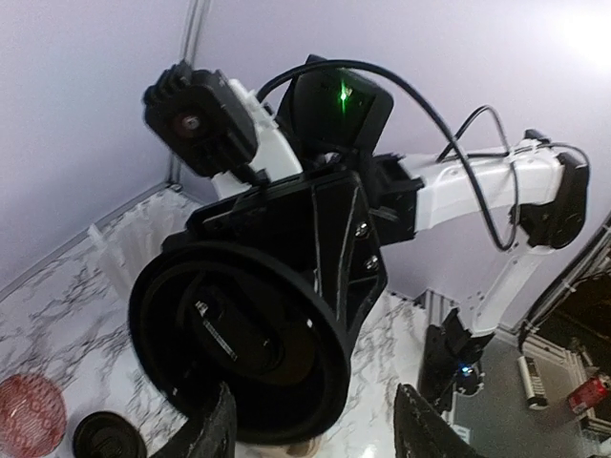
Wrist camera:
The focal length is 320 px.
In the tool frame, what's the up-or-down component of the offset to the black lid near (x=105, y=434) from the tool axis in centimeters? down by 25.3 cm
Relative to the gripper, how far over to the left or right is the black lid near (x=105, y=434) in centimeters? left by 25.3 cm
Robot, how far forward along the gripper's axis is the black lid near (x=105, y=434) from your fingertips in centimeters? 9.6 cm
